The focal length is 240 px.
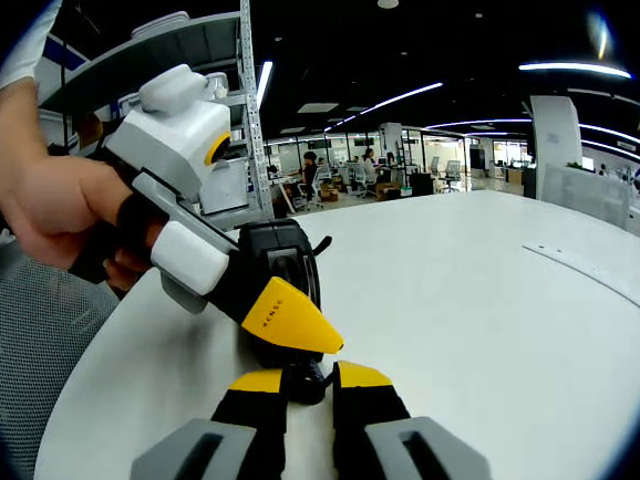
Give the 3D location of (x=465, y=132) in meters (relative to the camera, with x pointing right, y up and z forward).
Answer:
(3.975, 3.002, 4.999)

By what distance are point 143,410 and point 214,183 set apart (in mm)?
1138

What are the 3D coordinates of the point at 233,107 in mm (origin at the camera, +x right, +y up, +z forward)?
(-395, 622, 910)

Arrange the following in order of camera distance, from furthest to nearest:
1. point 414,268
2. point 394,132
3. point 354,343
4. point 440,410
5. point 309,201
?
1. point 394,132
2. point 309,201
3. point 414,268
4. point 354,343
5. point 440,410

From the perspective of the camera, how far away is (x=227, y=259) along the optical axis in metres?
0.11

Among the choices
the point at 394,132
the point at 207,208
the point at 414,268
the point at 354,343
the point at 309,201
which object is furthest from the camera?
the point at 394,132

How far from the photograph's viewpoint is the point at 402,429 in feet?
0.15

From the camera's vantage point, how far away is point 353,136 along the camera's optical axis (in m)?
5.34

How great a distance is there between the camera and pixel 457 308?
163 mm

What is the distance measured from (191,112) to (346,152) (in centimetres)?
568.8

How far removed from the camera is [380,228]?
40.3 centimetres

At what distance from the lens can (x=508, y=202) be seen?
0.54 metres

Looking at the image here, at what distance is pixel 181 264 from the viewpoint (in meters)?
0.10

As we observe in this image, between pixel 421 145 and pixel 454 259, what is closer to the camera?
pixel 454 259

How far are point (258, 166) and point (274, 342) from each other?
37.03 inches

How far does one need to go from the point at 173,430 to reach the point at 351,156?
572.8 cm

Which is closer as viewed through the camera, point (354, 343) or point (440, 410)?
point (440, 410)

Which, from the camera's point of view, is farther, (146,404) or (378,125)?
(378,125)

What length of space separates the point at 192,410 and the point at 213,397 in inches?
0.67

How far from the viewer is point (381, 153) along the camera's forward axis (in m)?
5.22

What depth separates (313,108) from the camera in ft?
15.71

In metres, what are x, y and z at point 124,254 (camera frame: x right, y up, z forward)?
(-0.118, -0.007, 0.105)

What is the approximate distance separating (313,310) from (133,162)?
5.05 inches
